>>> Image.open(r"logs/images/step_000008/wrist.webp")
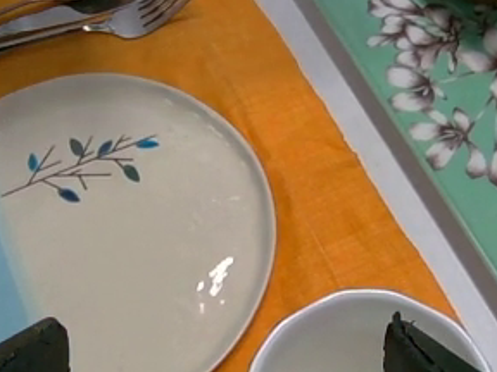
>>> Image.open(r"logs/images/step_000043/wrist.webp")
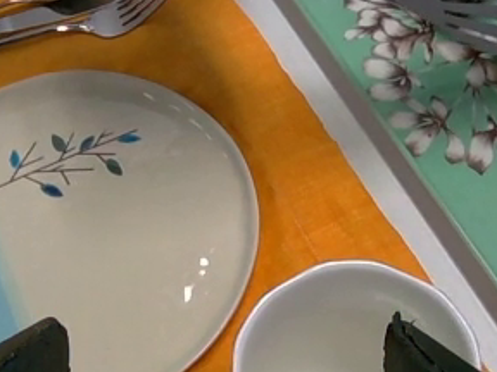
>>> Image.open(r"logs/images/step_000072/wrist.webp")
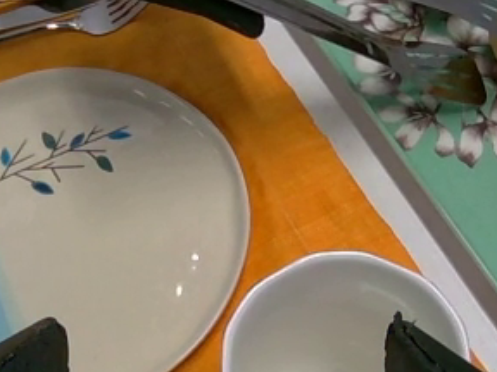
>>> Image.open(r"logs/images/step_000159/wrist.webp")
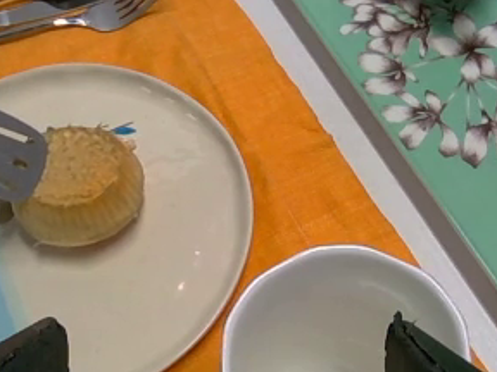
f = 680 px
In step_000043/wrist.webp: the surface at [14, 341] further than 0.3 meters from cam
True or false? False
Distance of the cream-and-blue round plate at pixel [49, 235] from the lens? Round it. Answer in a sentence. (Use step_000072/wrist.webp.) The image puts the cream-and-blue round plate at pixel [49, 235] at a depth of 0.36 meters.
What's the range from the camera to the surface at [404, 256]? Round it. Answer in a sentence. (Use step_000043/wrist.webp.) The surface at [404, 256] has a depth from the camera of 0.35 meters.
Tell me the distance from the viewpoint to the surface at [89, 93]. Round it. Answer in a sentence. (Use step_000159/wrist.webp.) The distance between the lens and the surface at [89, 93] is 0.41 meters.
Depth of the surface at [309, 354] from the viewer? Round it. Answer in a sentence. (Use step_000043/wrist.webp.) Relative to the camera, the surface at [309, 354] sits at a depth of 0.28 meters.
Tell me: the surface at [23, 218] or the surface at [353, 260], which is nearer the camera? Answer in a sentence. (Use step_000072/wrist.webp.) Of the two, the surface at [23, 218] and the surface at [353, 260], the one nearest the camera is the surface at [353, 260].
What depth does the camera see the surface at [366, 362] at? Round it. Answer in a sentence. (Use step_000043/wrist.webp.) The depth of the surface at [366, 362] is 0.28 meters.
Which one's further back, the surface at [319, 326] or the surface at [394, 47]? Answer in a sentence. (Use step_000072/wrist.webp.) Checking the surface at [319, 326] against the surface at [394, 47], the farther from the camera turns out to be the surface at [394, 47].
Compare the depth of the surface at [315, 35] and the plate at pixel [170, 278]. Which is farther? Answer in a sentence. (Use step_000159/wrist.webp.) Between the surface at [315, 35] and the plate at pixel [170, 278], the one lying at greater depth is the surface at [315, 35].
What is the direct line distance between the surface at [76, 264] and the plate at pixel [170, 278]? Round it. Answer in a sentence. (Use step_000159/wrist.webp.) The distance separating the surface at [76, 264] and the plate at pixel [170, 278] is roughly 0.05 meters.
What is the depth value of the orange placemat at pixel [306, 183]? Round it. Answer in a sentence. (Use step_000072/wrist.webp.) The camera sees the orange placemat at pixel [306, 183] at a depth of 0.37 meters.
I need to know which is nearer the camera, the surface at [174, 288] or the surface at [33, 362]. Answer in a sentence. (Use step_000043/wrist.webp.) Of the two, the surface at [174, 288] and the surface at [33, 362], the one nearest the camera is the surface at [33, 362].
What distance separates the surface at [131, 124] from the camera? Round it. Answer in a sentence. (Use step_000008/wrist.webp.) The surface at [131, 124] lies at roughly 0.40 meters from the camera.
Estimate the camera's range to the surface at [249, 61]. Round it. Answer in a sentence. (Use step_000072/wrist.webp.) The surface at [249, 61] is at a depth of 0.42 meters.
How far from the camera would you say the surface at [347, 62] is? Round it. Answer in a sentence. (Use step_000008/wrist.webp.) By my estimate, the surface at [347, 62] is 0.43 meters from the camera.
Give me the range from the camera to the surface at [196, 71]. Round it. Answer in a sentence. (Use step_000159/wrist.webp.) Seen from the camera, the surface at [196, 71] lies at a depth of 0.42 meters.
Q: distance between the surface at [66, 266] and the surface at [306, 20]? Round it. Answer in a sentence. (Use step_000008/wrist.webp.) As the crow flies, the surface at [66, 266] to the surface at [306, 20] is 0.22 meters.
